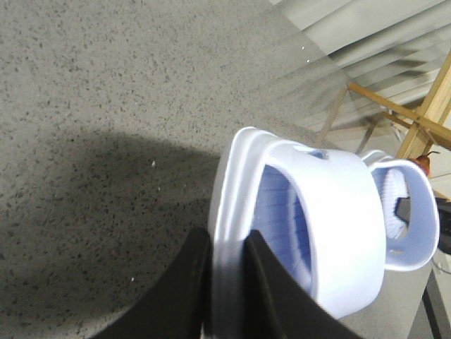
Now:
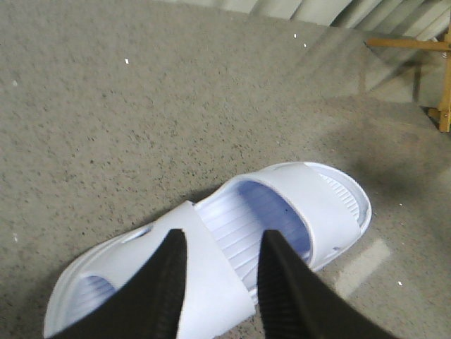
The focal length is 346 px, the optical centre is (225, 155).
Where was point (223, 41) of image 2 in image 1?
[249, 16]
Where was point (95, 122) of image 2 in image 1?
[119, 24]
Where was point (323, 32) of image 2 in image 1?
[322, 58]
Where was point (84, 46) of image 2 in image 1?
out of view
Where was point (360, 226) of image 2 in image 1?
hidden
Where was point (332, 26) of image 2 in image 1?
[329, 56]
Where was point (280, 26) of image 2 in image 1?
[294, 32]
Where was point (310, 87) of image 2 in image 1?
[304, 100]
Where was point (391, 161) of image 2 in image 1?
hidden
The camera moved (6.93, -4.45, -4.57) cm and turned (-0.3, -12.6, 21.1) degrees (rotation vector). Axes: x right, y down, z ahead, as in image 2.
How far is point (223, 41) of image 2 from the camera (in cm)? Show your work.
Same point in image 1: (249, 16)
Lens distortion: small
Corrected for the turn = (249, 16) rotated by (0.3, 12.6, -21.1) degrees = (272, -3)
Disparity in x = 272 − 223 = 49 px
Pixels from centre = 272 − 225 = 47 px
Depth = (focal length × move right − pixels from centre × move ahead) ÷ disparity = (346 × 6.93 − 47 × (-4.57)) ÷ 49 = (2397.78 − (-214.79)) ÷ 49 = 2612.57 ÷ 49 = 53.3 cm
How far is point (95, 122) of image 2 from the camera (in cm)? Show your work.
Same point in image 1: (119, 24)
Lens distortion: small
Corrected for the turn = (119, 24) rotated by (0.3, 12.6, -21.1) degrees = (159, 60)
Disparity in x = 159 − 95 = 64 px
Pixels from centre = 159 − 225 = -66 px
Depth = (focal length × move right − pixels from centre × move ahead) ÷ disparity = (346 × 6.93 − (-66) × (-4.57)) ÷ 64 = (2397.78 − 301.62) ÷ 64 = 2096.16 ÷ 64 = 32.8 cm
